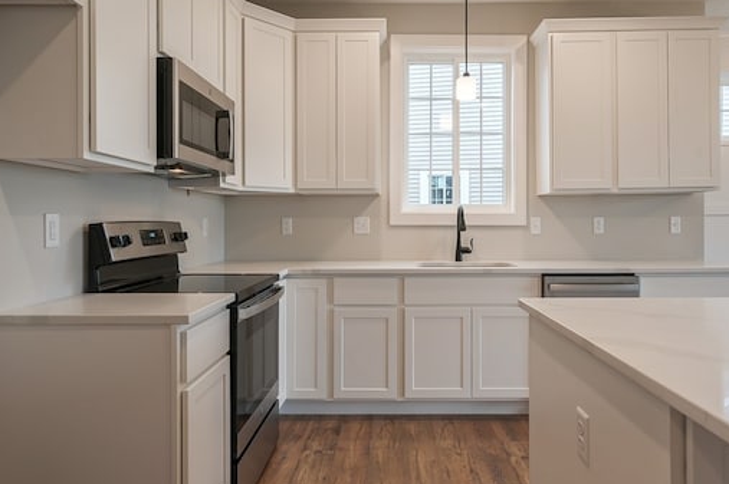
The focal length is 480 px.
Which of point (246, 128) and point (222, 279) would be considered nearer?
point (222, 279)

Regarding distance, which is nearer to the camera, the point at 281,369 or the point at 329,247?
the point at 281,369

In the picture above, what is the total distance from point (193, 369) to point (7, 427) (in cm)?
52

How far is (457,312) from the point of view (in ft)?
9.40

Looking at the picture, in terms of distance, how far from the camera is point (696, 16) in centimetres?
310

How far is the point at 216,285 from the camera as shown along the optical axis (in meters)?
2.15

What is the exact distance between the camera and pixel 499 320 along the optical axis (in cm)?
285

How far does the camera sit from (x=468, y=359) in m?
2.87

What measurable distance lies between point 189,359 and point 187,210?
5.05 ft

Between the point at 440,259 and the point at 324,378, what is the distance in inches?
45.6

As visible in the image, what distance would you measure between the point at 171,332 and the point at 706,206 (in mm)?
4003

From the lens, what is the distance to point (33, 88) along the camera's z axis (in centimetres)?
148

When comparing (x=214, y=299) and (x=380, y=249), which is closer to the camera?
(x=214, y=299)

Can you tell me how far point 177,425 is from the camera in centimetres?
149

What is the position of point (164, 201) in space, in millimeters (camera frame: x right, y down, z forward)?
(-1047, -215, 2590)

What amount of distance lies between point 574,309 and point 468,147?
238cm

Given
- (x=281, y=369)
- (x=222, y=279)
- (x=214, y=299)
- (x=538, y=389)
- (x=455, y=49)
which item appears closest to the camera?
(x=538, y=389)

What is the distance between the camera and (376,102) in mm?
3122

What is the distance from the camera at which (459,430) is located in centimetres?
280

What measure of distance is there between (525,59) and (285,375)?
106 inches

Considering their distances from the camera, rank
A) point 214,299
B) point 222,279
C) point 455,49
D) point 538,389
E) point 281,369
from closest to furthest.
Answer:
point 538,389 < point 214,299 < point 222,279 < point 281,369 < point 455,49

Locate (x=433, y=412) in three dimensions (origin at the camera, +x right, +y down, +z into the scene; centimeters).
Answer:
(43, 106, 302)

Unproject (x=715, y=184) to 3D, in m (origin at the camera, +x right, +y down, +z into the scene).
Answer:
(2.27, -0.37, 2.97)
